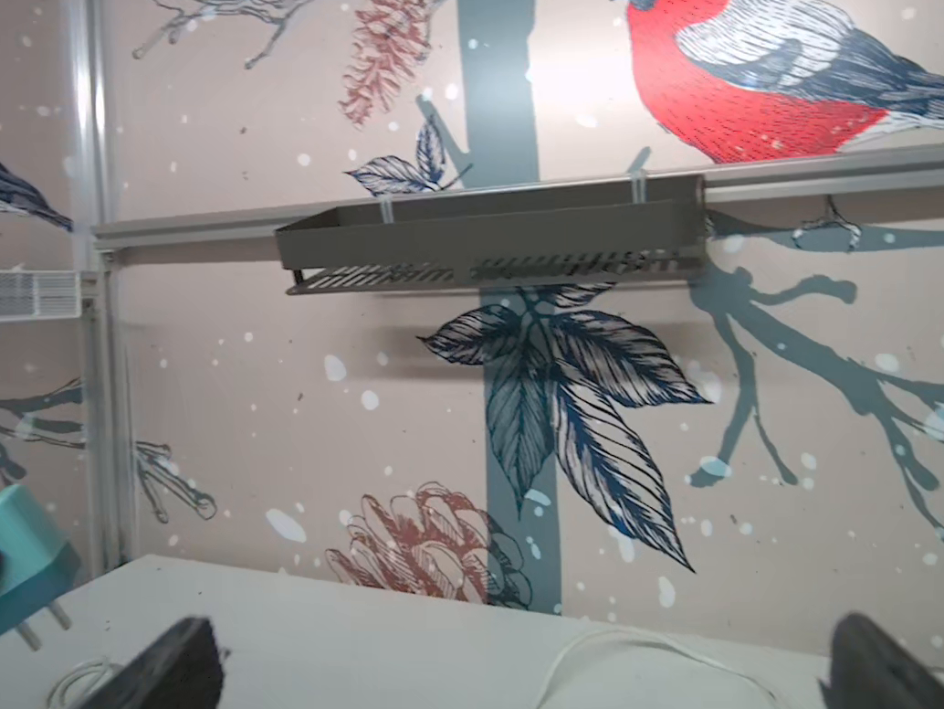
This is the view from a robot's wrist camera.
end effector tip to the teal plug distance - 25.8 cm
